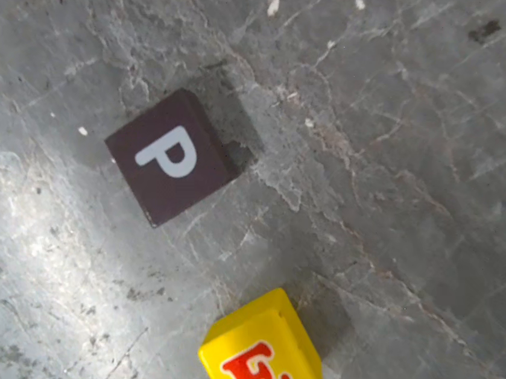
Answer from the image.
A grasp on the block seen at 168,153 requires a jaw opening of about 30 mm.
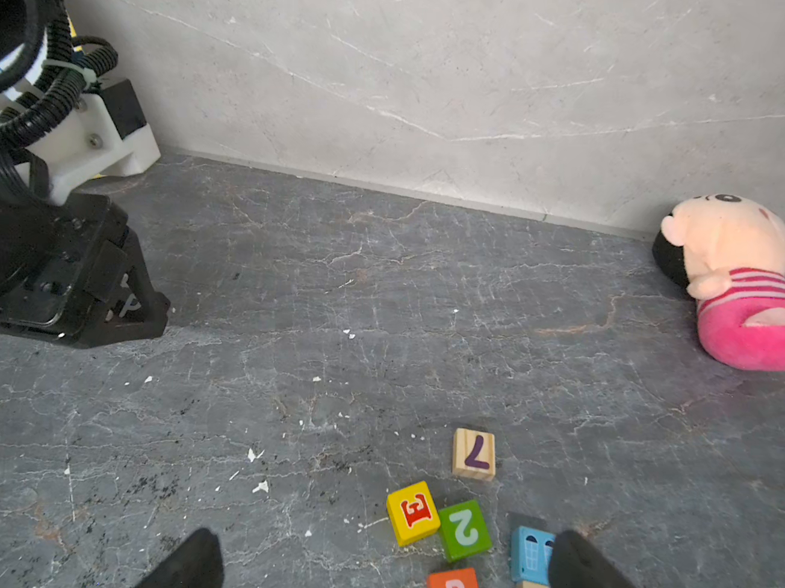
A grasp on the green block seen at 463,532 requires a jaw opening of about 32 mm.
